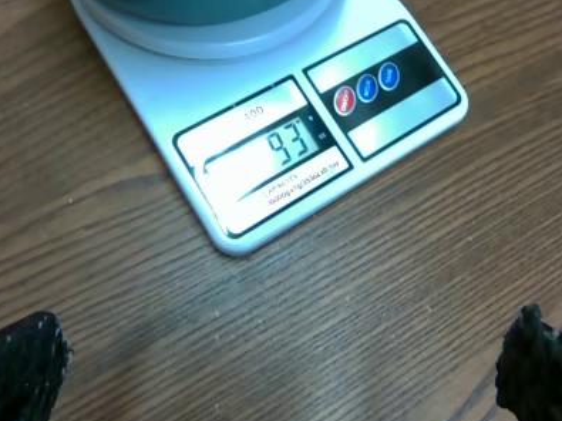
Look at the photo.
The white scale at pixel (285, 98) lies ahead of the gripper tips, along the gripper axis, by six inches.
